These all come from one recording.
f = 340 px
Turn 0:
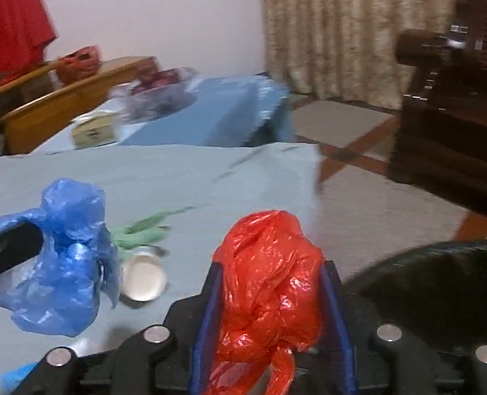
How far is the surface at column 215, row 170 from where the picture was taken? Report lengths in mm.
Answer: 547
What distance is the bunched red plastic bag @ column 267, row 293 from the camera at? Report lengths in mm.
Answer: 99
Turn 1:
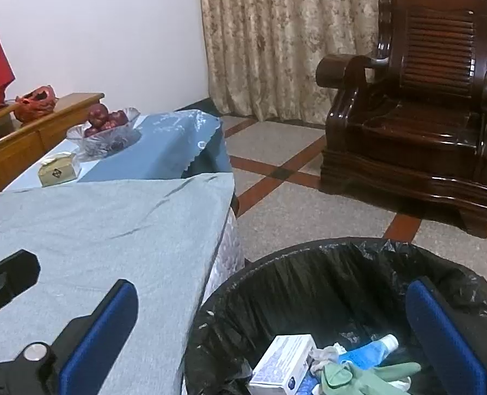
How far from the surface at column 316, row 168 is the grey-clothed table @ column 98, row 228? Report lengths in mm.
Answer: 1353
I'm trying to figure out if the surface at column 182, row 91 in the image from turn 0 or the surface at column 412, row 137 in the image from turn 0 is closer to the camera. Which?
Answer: surface at column 182, row 91 in the image from turn 0
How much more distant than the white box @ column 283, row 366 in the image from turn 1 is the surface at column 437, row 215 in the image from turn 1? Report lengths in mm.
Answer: 875
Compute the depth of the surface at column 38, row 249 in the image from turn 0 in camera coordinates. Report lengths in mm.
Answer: 142
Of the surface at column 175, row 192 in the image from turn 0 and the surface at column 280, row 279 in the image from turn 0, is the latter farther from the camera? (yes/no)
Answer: no
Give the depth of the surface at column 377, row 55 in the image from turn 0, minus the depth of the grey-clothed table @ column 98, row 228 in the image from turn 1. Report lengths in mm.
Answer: 1280
